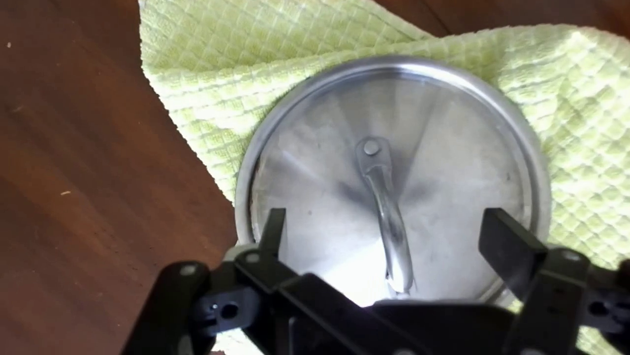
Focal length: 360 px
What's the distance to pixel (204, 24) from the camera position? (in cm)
22.2 centimeters

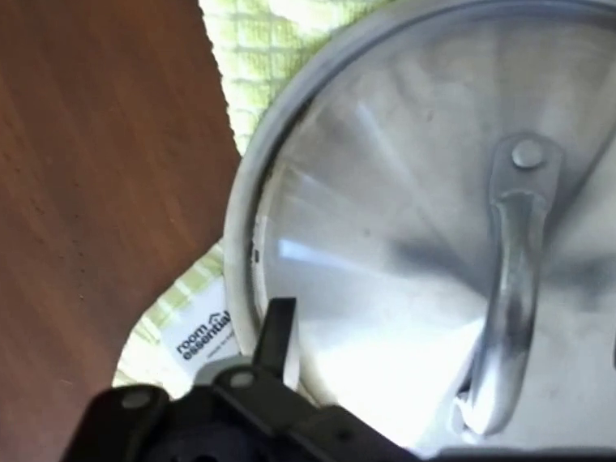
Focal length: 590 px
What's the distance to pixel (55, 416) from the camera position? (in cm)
27.9 centimeters

